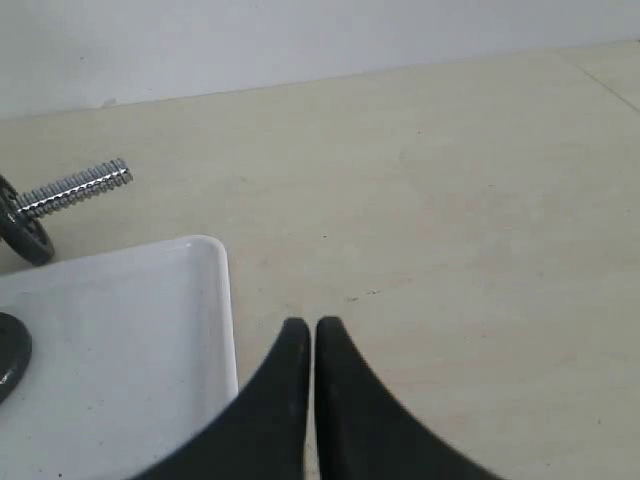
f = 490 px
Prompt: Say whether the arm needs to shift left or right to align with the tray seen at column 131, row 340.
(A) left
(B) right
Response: (A) left

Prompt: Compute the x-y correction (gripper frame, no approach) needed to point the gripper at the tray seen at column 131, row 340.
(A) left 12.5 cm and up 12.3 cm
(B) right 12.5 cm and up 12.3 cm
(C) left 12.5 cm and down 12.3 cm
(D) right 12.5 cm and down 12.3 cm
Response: (C) left 12.5 cm and down 12.3 cm

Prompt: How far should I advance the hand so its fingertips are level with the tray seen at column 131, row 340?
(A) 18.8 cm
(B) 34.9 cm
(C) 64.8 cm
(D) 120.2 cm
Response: (A) 18.8 cm

